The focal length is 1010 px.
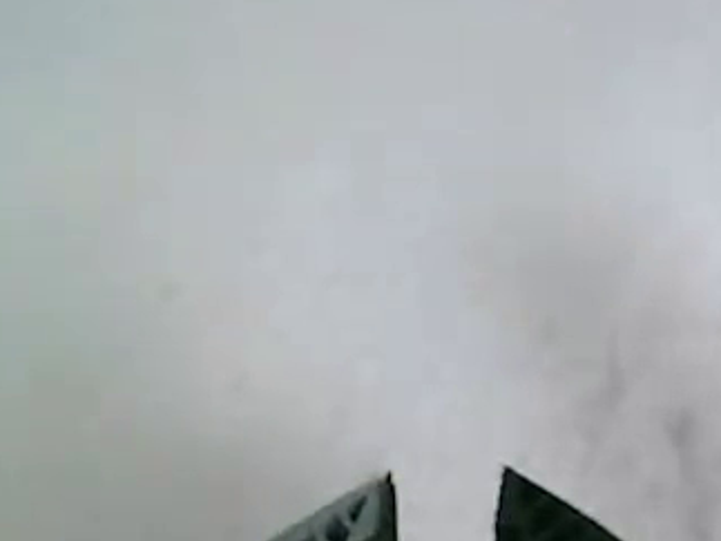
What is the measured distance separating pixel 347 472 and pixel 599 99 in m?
0.15

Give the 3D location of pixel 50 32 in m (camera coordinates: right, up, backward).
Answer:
(-0.104, 0.080, -0.357)

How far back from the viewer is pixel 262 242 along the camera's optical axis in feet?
0.95

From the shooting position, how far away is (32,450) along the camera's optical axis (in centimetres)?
25.3

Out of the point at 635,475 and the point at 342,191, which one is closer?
the point at 635,475

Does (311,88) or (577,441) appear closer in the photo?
(577,441)

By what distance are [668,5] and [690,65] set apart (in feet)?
0.10

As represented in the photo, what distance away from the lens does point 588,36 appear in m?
0.33

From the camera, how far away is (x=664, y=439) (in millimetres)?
237

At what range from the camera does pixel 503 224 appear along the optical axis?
0.933 ft

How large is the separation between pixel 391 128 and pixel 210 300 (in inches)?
3.17

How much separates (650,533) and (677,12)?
19.1cm

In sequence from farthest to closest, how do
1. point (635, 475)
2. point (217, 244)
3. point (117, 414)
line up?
point (217, 244), point (117, 414), point (635, 475)

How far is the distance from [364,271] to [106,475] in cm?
8.5

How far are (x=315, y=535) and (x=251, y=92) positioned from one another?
23.3 cm

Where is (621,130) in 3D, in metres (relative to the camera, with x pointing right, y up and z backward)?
(0.080, 0.043, -0.304)

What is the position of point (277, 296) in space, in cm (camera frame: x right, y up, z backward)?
(-2.2, -0.7, -27.6)

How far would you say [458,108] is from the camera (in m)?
0.32

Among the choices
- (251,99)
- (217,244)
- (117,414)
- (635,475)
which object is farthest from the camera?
(251,99)

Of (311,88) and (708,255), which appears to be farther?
(311,88)

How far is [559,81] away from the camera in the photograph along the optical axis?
32.0cm

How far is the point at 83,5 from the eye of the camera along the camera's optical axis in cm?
36.5

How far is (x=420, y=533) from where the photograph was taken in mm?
228
